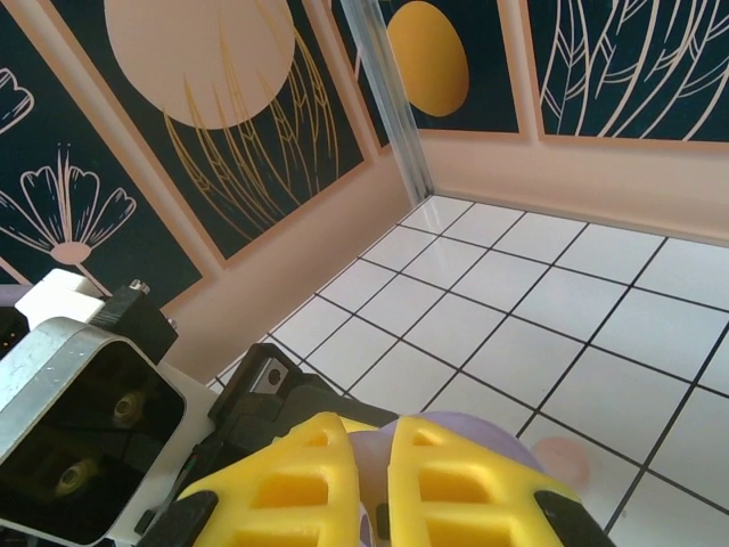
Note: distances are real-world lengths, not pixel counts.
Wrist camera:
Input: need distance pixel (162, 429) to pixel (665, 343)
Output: 490 mm
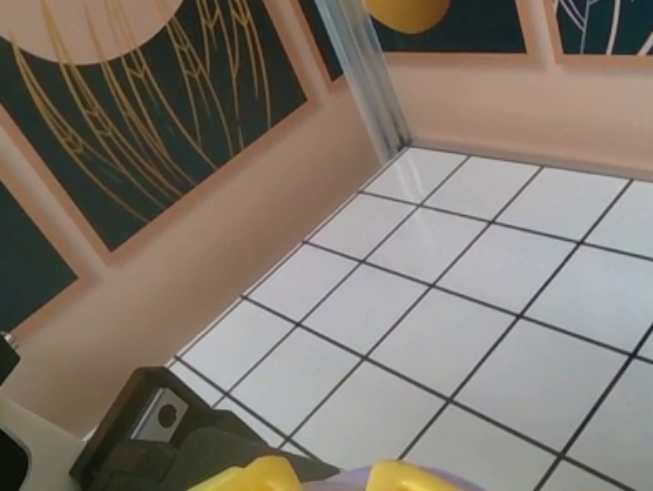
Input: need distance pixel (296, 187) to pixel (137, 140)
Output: 220 mm
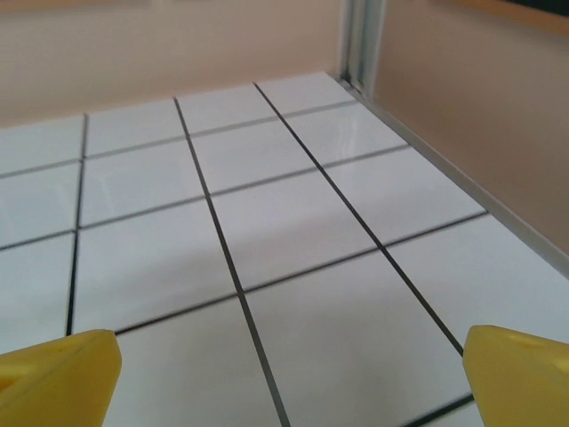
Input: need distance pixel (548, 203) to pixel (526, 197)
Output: 18 mm
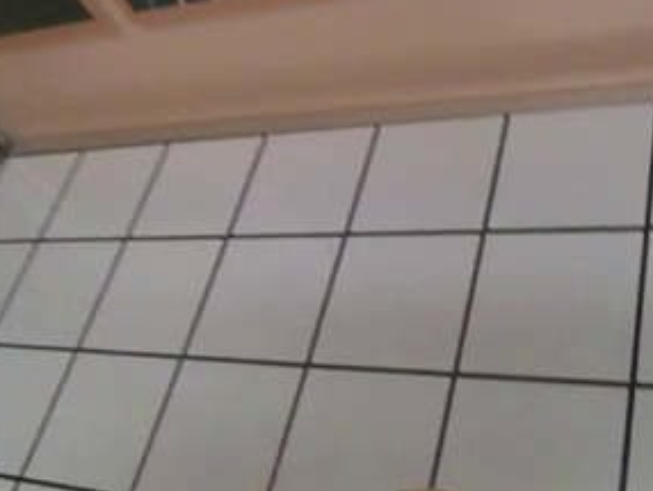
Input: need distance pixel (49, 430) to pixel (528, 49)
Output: 428 mm
